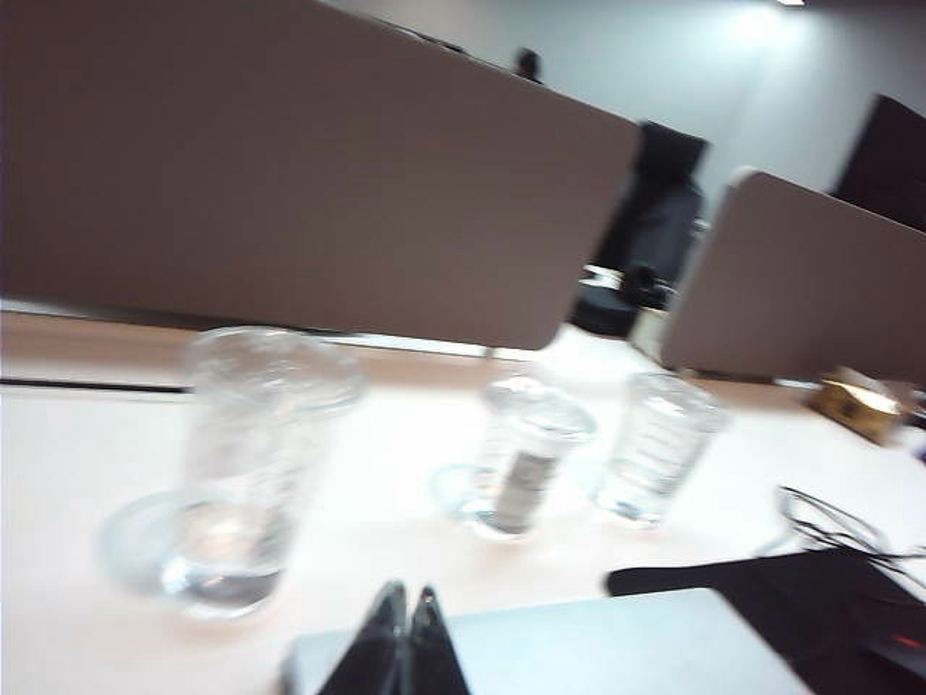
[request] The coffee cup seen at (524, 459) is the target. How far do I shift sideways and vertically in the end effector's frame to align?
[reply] You'd move 4.3 cm to the right and 23.1 cm down.
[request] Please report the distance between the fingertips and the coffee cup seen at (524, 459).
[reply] Distance is 40.1 cm.
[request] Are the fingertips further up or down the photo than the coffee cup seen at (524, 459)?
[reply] In the photo, the fingertips appear further down.
